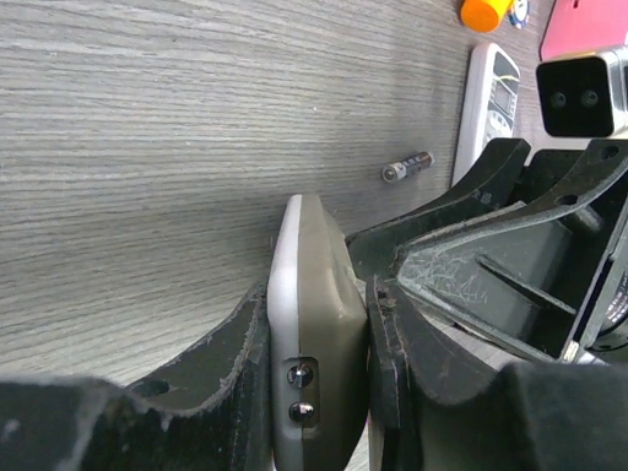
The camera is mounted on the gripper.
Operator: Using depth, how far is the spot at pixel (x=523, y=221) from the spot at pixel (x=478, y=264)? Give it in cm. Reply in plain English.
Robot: The spot at pixel (x=523, y=221) and the spot at pixel (x=478, y=264) sit about 2.5 centimeters from each other.
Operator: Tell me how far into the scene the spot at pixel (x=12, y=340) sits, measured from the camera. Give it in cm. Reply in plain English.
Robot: The depth of the spot at pixel (x=12, y=340) is 15.3 centimeters.
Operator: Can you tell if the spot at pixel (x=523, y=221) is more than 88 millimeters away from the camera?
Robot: yes
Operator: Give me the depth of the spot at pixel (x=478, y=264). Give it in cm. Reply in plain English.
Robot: The spot at pixel (x=478, y=264) has a depth from the camera of 19.7 centimeters.
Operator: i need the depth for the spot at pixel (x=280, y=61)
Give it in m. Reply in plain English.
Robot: Relative to the camera, the spot at pixel (x=280, y=61) sits at a depth of 0.218 meters.
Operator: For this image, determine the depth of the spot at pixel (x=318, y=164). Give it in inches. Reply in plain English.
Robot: In this image, the depth of the spot at pixel (x=318, y=164) is roughly 9.5 inches.
